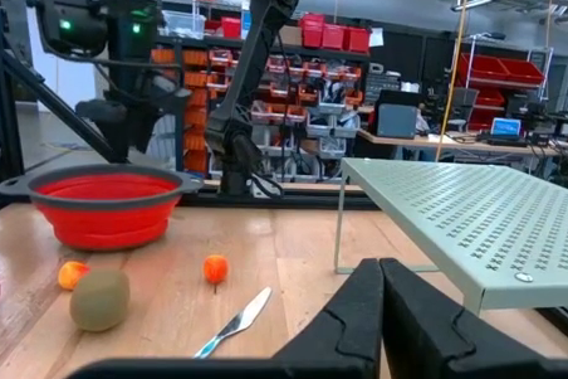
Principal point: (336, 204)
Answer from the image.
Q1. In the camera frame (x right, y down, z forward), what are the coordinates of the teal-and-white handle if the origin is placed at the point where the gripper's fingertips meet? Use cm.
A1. -12.8, 11.1, 25.3

